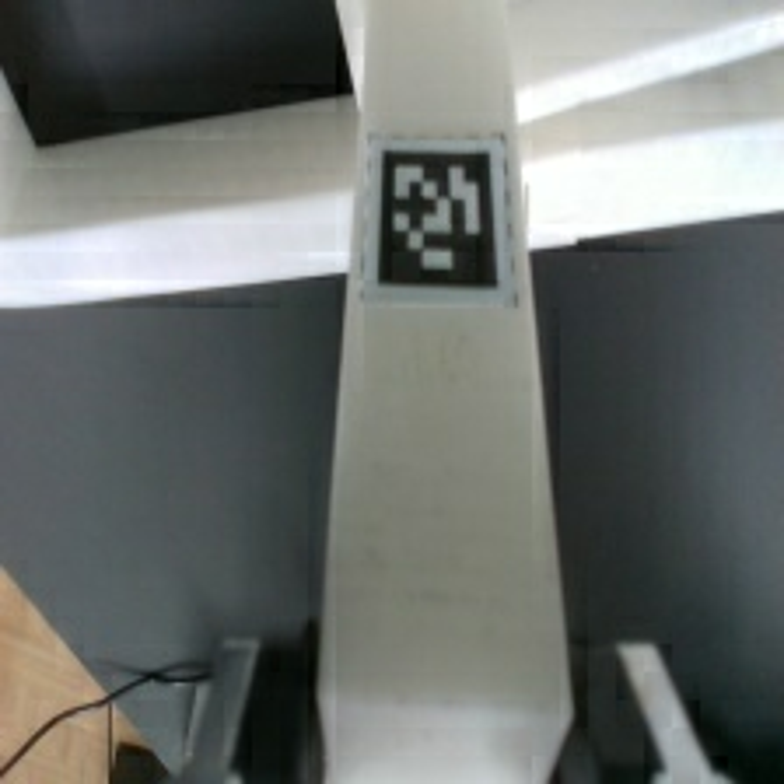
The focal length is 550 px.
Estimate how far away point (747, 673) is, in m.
0.39
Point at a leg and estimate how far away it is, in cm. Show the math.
Location: (439, 456)
Edges: (341, 392), (540, 392)
Apparent size = 540 - 341 = 199 px
Physical size: about 2.9 cm
Depth = focal length * physical size / apparent size = 550 * 2.9 / 199 = 8.0 cm
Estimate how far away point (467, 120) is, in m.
0.10
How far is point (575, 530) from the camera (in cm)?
32.0
